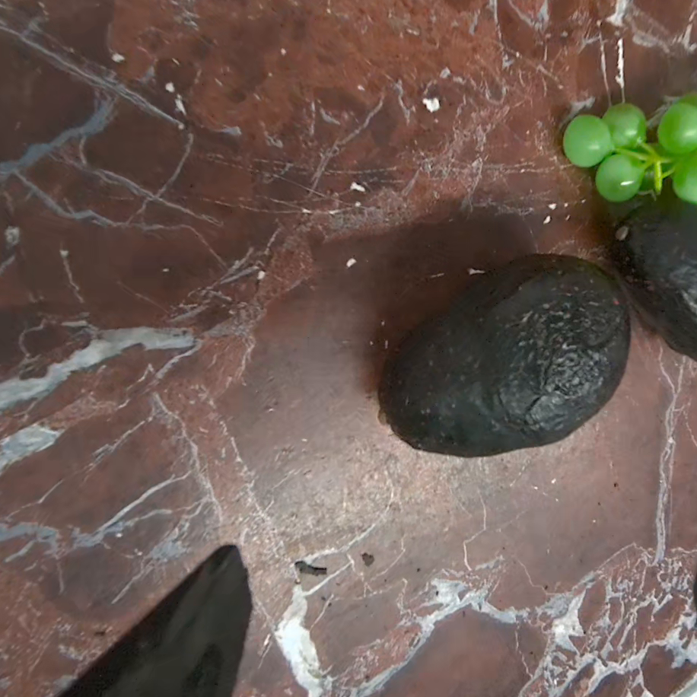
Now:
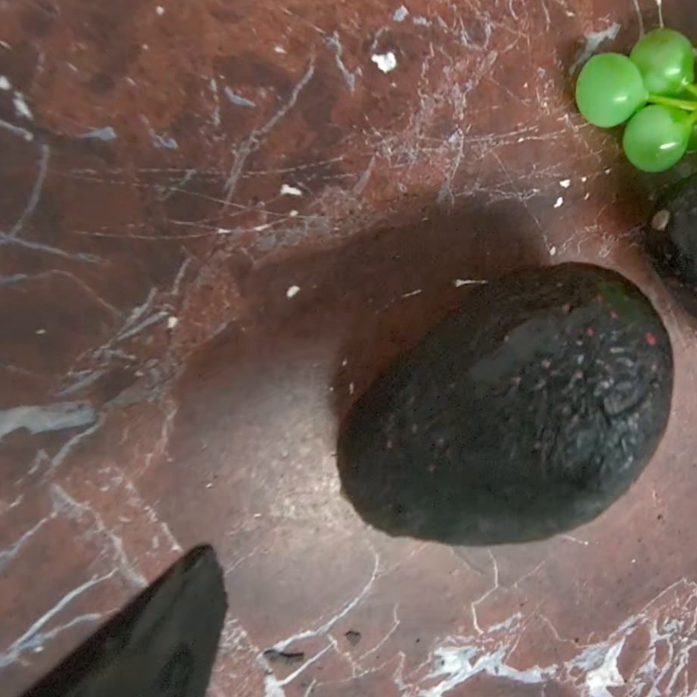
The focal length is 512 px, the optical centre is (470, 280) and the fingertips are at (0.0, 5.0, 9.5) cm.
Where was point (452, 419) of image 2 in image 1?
[479, 343]
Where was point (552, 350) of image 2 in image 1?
[551, 297]
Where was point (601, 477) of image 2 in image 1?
[581, 392]
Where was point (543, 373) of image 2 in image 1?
[544, 312]
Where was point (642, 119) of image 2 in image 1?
[609, 163]
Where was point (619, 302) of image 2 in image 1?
[594, 274]
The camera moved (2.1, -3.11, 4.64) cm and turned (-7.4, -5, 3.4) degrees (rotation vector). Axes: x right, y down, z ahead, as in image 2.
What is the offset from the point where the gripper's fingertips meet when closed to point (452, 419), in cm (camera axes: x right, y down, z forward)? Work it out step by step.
Match in image 1: (479, 343)
Lens distortion: small
Corrected for the turn = (479, 343) rotated by (7.4, 5, -3.4) degrees = (525, 275)
Shift in y = 275 - 419 = -144 px
Pixels from centre = 275 - 280 = -5 px
Depth = (focal length * move down - pixels from centre * move ahead) / shift = (512 * (-3.11) - (-5) * 4.64) / (-144) = (-1592.32 - (-23.2)) / (-144) = -1569.12 / (-144) = 10.9 cm
Right of the camera ≈ -0.4 cm
Down from the camera ≈ 2.8 cm
Offset = (right, down, depth) - fingertips = (-0.4, 2.8, 10.9) - (0.0, 5.0, 9.5) = (-0.4, -2.2, 1.4) cm
Between the fingers? no
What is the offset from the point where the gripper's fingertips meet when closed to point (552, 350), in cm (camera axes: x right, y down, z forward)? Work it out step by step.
Match in image 1: (551, 297)
Lens distortion: small
Corrected for the turn = (551, 297) rotated by (7.4, 5, -3.4) degrees = (597, 224)
Shift in y = 224 - 350 = -126 px
Pixels from centre = 224 - 280 = -56 px
Depth = (focal length * move down - pixels from centre * move ahead) / shift = (512 * (-3.11) - (-56) * 4.64) / (-126) = (-1592.32 - (-259.84)) / (-126) = -1332.48 / (-126) = 10.6 cm
Right of the camera = (x - centre x) * depth / focal length = (552 - 470) * 10.6 / 512 = 1.7 cm
Down from the camera = (y - centre y) * depth / focal length = (350 - 280) * 10.6 / 512 = 1.4 cm
Offset = (right, down, depth) - fingertips = (1.7, 1.4, 10.6) - (0.0, 5.0, 9.5) = (1.7, -3.6, 1.1) cm
Between the fingers? no
